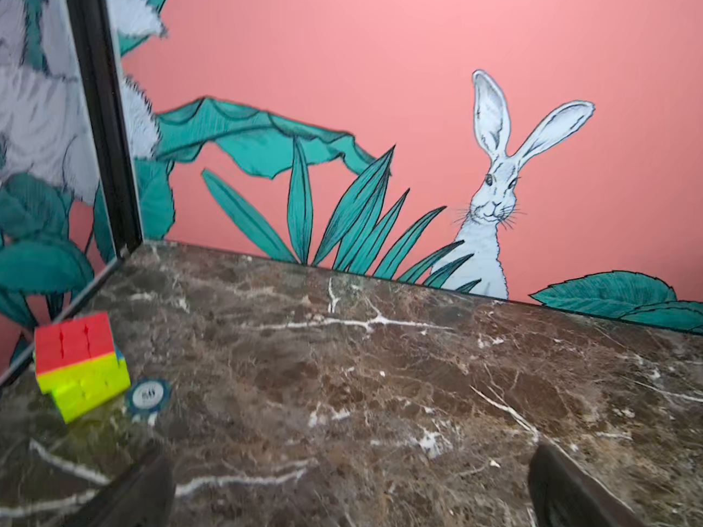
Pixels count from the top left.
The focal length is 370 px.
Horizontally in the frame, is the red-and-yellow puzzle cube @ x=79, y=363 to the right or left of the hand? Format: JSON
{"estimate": "left"}
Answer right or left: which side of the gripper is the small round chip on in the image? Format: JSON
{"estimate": "left"}
